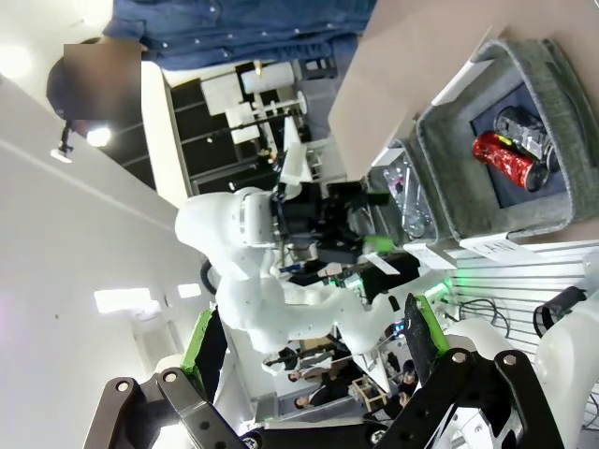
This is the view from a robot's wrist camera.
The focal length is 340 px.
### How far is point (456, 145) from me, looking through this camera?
534 mm

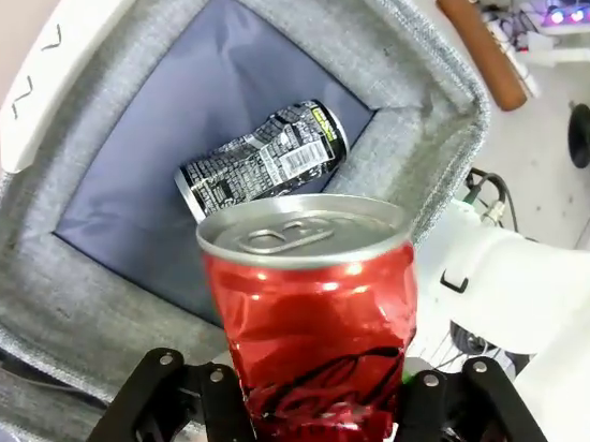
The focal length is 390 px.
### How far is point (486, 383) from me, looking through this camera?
97 mm

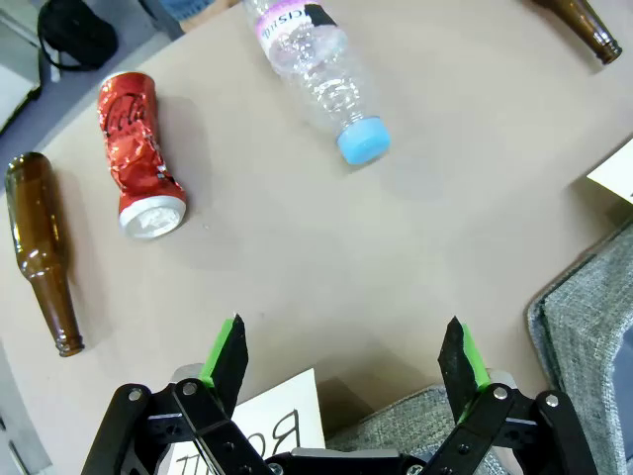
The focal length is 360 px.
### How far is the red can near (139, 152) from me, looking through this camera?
232 mm

